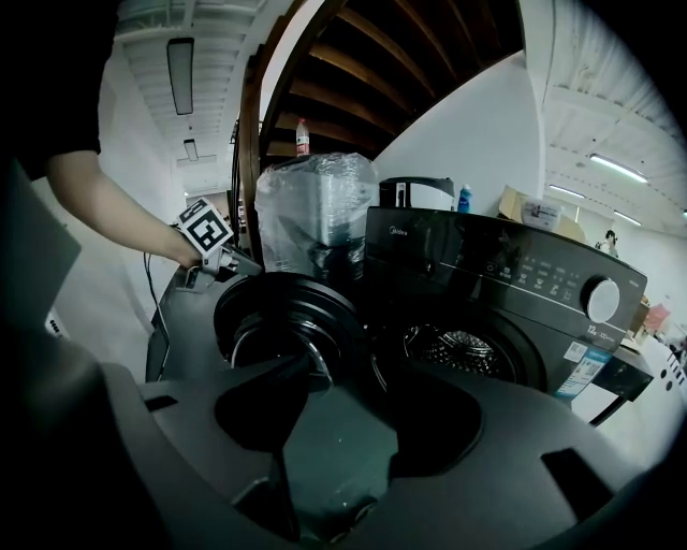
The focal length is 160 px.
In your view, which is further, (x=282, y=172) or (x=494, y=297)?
(x=282, y=172)

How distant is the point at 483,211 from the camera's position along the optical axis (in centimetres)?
114.9

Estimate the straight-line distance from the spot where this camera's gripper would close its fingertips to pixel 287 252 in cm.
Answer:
73.9

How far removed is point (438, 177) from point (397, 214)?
58.99 inches

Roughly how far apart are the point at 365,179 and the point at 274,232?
1.728 ft

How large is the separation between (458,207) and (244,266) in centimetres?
74.5

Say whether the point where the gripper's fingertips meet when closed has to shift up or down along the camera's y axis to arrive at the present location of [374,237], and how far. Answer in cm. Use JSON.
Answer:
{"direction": "up", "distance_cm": 14.9}

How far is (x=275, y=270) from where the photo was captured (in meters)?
0.890

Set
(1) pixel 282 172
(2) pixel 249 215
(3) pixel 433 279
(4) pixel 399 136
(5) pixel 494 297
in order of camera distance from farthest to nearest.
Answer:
1. (4) pixel 399 136
2. (2) pixel 249 215
3. (1) pixel 282 172
4. (3) pixel 433 279
5. (5) pixel 494 297

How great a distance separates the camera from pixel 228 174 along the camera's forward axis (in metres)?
3.647

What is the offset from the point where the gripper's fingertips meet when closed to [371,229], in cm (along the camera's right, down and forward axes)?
(7.2, -17.1, 28.9)

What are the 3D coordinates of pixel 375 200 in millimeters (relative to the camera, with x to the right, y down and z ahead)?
(153, -401, 803)

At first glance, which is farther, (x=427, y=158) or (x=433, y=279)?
(x=427, y=158)

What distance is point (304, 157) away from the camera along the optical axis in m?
0.590

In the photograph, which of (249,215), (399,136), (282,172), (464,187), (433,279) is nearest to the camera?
(433,279)

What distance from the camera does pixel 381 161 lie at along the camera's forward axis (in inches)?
64.03

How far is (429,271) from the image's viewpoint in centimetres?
29.6

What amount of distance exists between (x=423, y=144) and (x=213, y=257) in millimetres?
1909

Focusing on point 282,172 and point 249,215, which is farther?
point 249,215

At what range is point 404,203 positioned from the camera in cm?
112.8

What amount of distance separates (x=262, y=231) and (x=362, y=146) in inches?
53.88

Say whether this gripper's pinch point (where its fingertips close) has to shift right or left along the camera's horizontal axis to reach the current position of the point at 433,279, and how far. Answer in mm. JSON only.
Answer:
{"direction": "right", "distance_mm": 177}

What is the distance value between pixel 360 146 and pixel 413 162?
0.576 m

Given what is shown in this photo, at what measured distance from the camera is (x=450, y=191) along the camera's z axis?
103.3 cm

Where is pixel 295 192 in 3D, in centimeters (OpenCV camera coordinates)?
(-21.6, -35.7, 63.2)

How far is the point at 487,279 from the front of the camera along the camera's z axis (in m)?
0.214

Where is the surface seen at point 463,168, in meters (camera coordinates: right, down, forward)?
(1.062, -0.981, 1.117)
